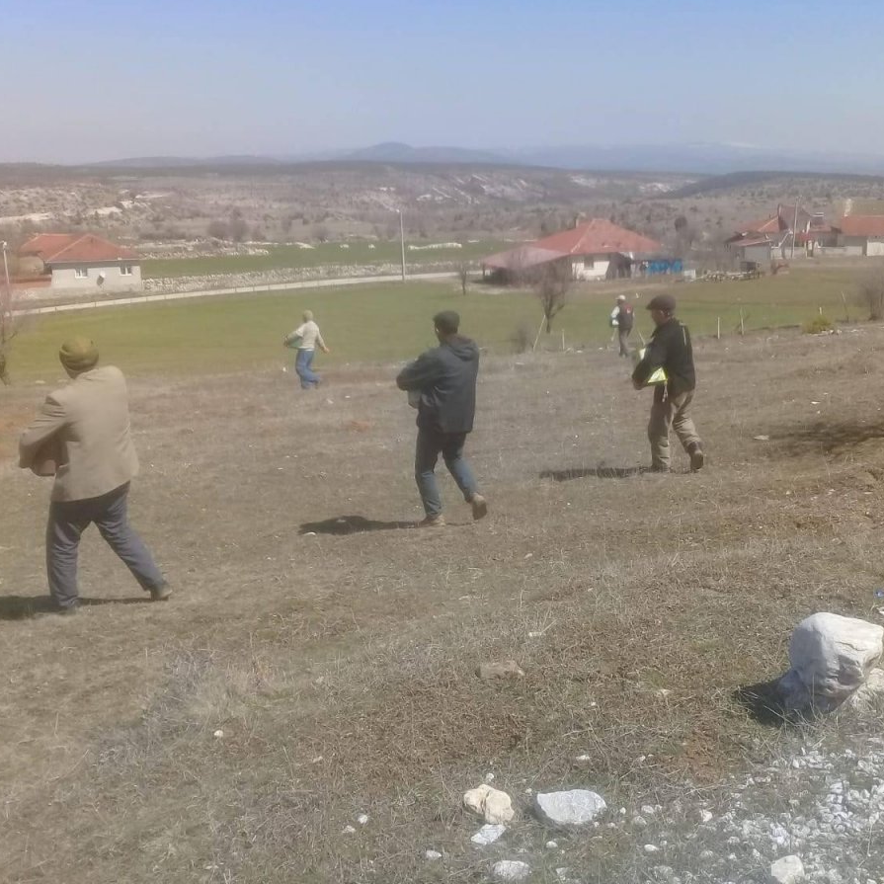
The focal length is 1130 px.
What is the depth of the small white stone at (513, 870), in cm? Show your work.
Endpoints: (491, 870), (530, 870)
Actual span ≈ 11.5 cm
Span in pixels = 530 − 491 = 39 px
Depth = focal length × actual span ÷ span in pixels = 1130 × 11.5 ÷ 39 = 333.2 cm
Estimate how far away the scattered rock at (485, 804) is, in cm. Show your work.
Endpoints: (464, 794), (514, 815)
Actual span ≈ 18.1 cm
Span in pixels = √((514 − 464)² + (815 − 794)²) = 54 px
Depth = focal length × actual span ÷ span in pixels = 1130 × 18.1 ÷ 54 = 378.8 cm
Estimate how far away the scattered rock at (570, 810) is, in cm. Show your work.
Endpoints: (536, 811), (606, 805)
Actual span ≈ 22.5 cm
Span in pixels = √((606 − 536)² + (811 − 805)²) = 70 px
Depth = focal length × actual span ÷ span in pixels = 1130 × 22.5 ÷ 70 = 363.2 cm
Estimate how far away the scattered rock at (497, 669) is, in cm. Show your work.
Endpoints: (477, 674), (524, 670)
Actual span ≈ 19.7 cm
Span in pixels = √((524 − 477)² + (674 − 670)²) = 47 px
Depth = focal length × actual span ÷ span in pixels = 1130 × 19.7 ÷ 47 = 473.6 cm
